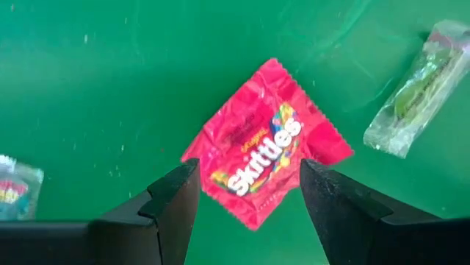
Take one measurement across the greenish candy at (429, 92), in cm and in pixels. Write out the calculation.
Real size ≈ 2.7 cm
Edge pixels: (404, 76), (444, 102)
Apparent size = √((444 − 404)² + (102 − 76)²) = 48 px
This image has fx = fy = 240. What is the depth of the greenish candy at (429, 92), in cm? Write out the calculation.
Distance from the camera = focal length × real size / apparent size = 240 × 2.7 / 48 = 13.5 cm
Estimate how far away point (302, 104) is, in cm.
13.7
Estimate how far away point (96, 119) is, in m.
0.143
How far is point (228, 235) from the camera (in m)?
0.177
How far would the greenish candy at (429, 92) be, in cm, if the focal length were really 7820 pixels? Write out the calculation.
Distance from the camera = focal length × real size / apparent size = 7820 × 2.7 / 48 = 439.9 cm
